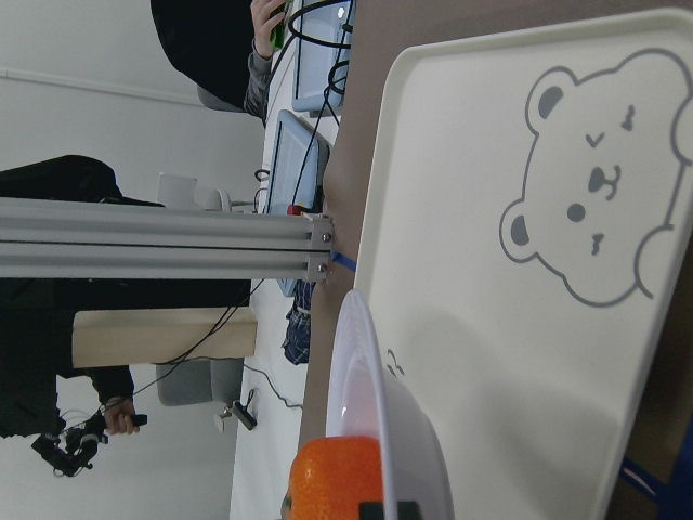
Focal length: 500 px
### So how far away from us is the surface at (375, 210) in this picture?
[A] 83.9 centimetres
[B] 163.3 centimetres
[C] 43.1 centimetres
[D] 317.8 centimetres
[C]

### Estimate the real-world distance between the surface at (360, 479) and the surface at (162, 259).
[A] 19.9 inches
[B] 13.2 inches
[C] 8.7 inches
[B]

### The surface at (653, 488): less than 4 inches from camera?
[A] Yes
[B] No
[B]

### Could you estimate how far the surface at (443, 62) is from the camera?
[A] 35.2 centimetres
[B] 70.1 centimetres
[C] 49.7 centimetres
[A]

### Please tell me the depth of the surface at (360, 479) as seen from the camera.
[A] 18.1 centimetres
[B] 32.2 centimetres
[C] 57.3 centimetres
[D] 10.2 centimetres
[A]

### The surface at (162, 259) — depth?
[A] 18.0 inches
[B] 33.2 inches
[A]

